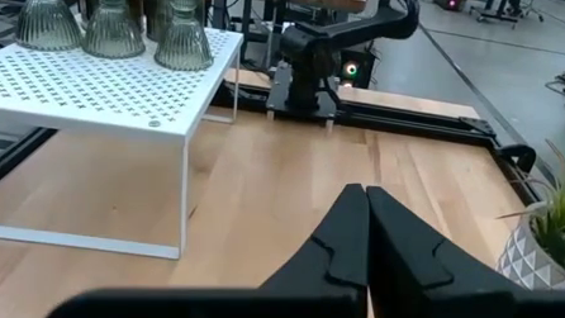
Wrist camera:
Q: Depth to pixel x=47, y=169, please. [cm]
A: 55.2 centimetres.
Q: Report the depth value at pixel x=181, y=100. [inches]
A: 16.5 inches.
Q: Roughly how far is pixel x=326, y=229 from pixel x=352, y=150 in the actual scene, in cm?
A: 61.3 centimetres.
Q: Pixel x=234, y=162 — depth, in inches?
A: 24.0 inches.
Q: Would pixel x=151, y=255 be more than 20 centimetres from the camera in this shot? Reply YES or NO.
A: YES.
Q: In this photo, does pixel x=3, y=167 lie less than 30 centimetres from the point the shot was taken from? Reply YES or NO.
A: NO.
